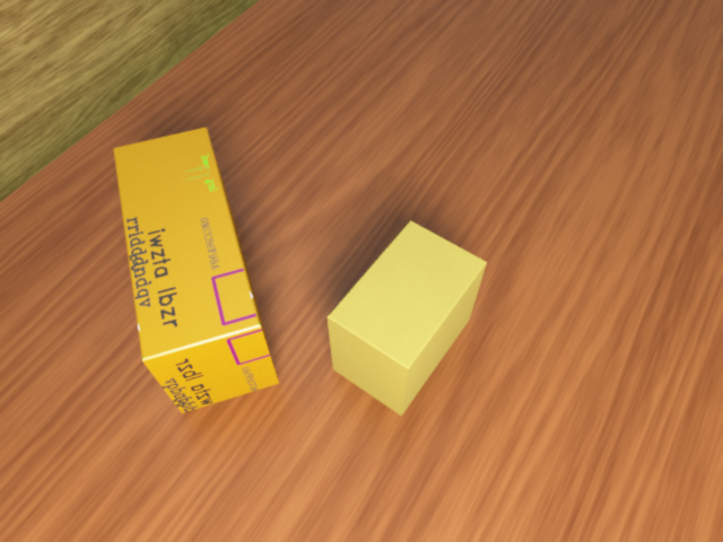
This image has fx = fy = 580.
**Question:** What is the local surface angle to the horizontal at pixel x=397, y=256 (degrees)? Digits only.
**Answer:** 0

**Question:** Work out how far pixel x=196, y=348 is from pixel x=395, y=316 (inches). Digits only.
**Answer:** 3.7

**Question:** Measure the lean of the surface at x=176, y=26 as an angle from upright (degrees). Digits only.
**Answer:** 0

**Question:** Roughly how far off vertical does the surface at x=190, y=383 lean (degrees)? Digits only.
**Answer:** 0

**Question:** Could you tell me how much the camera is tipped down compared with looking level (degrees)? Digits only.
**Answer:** 56

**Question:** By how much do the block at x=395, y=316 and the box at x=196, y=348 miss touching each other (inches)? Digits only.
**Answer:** 1.2

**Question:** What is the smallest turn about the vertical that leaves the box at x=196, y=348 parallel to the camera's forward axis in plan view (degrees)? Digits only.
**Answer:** 18

